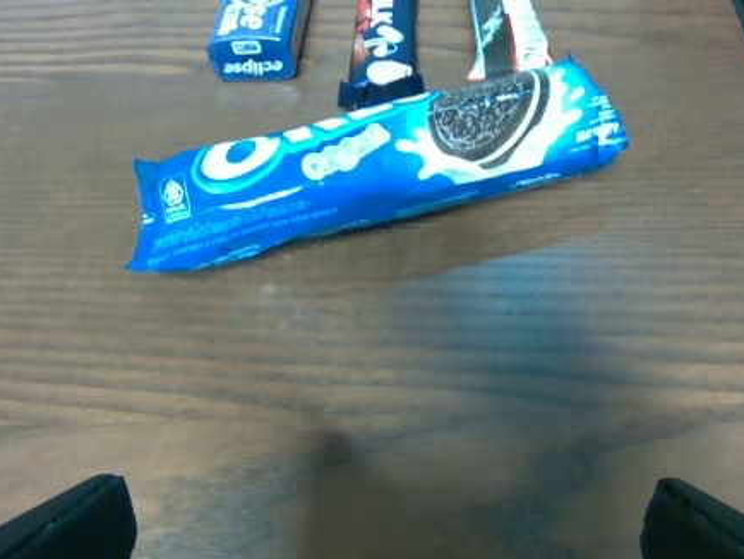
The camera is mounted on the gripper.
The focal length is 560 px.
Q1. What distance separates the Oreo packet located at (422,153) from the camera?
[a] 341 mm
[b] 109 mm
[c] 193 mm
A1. c

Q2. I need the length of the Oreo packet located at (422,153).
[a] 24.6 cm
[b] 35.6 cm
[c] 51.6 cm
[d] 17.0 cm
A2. d

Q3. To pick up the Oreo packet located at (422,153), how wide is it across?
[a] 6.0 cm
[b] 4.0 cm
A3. b

